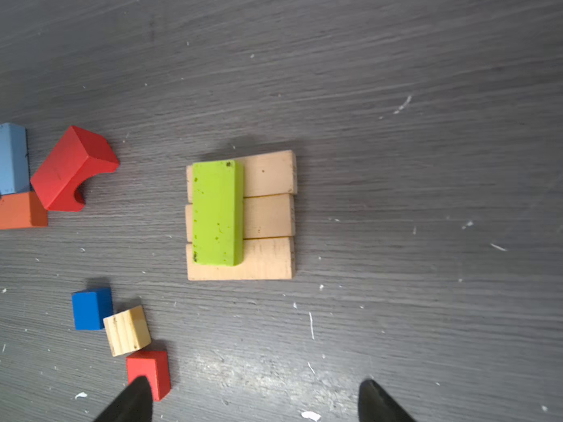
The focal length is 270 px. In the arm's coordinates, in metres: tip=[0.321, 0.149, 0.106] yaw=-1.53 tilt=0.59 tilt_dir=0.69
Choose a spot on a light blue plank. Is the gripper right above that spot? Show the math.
Light blue plank: at (8, 158)
Where the gripper would land: (307, 316)
Error right in the picture ≈ -0.265 m
Error up in the picture ≈ 0.117 m
Picture right, in the arm's axes = (cos(yaw), sin(yaw)) = (cos(-1.53), sin(-1.53)) = (0.041, -0.999)
Picture up, in the arm's axes = (-sin(yaw), cos(yaw)) = (0.999, 0.041)
Move = error right × picture right + error up × picture up = -0.265 × (0.041, -0.999) + 0.117 × (0.999, 0.041) = (0.106, 0.270) m
New position = tip + move = (0.321, 0.149) + (0.106, 0.270) = (0.427, 0.419) m
Distance to move = √(0.106² + 0.270²) = 0.290 m
Lined up (within 0.02 m)? 0.290 ≥ 0.02, so no
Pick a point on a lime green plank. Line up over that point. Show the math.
Lime green plank: at (217, 213)
Where the gripper would land: (307, 316)
Error right in the picture ≈ -0.048 m
Error up in the picture ≈ 0.062 m
Picture right, in the arm's axes = (cos(yaw), sin(yaw)) = (cos(-1.53), sin(-1.53)) = (0.041, -0.999)
Picture up, in the arm's axes = (-sin(yaw), cos(yaw)) = (0.999, 0.041)
Move = error right × picture right + error up × picture up = -0.048 × (0.041, -0.999) + 0.062 × (0.999, 0.041) = (0.060, 0.050) m
New position = tip + move = (0.321, 0.149) + (0.060, 0.050) = (0.381, 0.199) m
Distance to move = √(0.060² + 0.050²) = 0.078 m
Lined up to begin with (within 0.02 m)? 0.078 ≥ 0.02, so no
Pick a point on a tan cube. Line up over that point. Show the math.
Tan cube: at (128, 331)
Where the gripper would land: (307, 316)
Error right in the picture ≈ -0.137 m
Error up in the picture ≈ -0.019 m
Picture right, in the arm's axes = (cos(yaw), sin(yaw)) = (cos(-1.53), sin(-1.53)) = (0.041, -0.999)
Picture up, in the arm's axes = (-sin(yaw), cos(yaw)) = (0.999, 0.041)
Move = error right × picture right + error up × picture up = -0.137 × (0.041, -0.999) + (-0.019) × (0.999, 0.041) = (-0.025, 0.136) m
New position = tip + move = (0.321, 0.149) + (-0.025, 0.136) = (0.296, 0.285) m
Distance to move = √((-0.025)² + 0.136²) = 0.138 m
Lined up to begin with (within 0.02 m)? 0.138 ≥ 0.02, so no
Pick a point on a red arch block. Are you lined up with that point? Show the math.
Red arch block: at (71, 169)
Where the gripper would land: (307, 316)
Error right in the picture ≈ -0.167 m
Error up in the picture ≈ 0.097 m
Picture right, in the arm's axes = (cos(yaw), sin(yaw)) = (cos(-1.53), sin(-1.53)) = (0.041, -0.999)
Picture up, in the arm's axes = (-sin(yaw), cos(yaw)) = (0.999, 0.041)
Move = error right × picture right + error up × picture up = -0.167 × (0.041, -0.999) + 0.097 × (0.999, 0.041) = (0.090, 0.171) m
New position = tip + move = (0.321, 0.149) + (0.090, 0.171) = (0.411, 0.320) m
Distance to move = √(0.090² + 0.171²) = 0.193 m
Lined up (within 0.02 m)? 0.193 ≥ 0.02, so no
